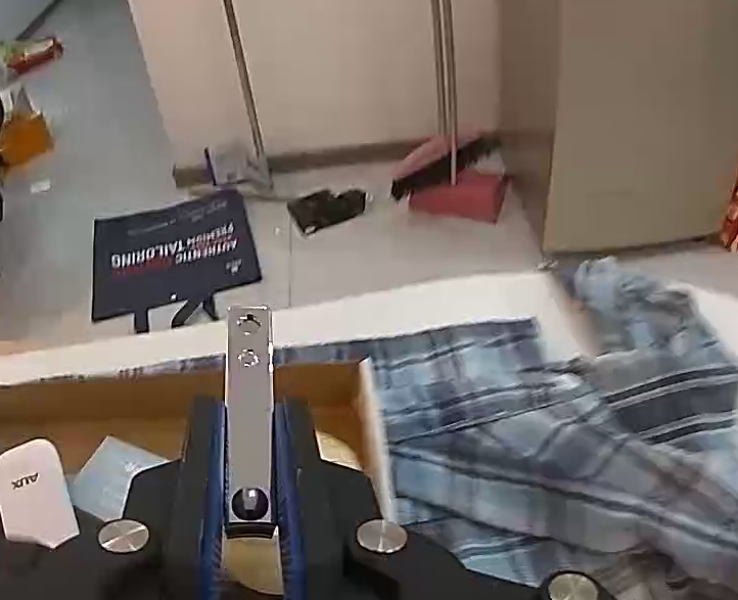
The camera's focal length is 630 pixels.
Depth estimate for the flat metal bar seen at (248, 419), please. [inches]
Around 4.4 in.

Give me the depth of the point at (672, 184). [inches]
I'd estimate 52.8 in.

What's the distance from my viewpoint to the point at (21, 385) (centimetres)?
I'd say 31.5 cm.

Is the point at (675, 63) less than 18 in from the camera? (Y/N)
N

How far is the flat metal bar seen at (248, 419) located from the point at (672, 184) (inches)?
~57.6 in

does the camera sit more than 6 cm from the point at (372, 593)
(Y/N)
Y

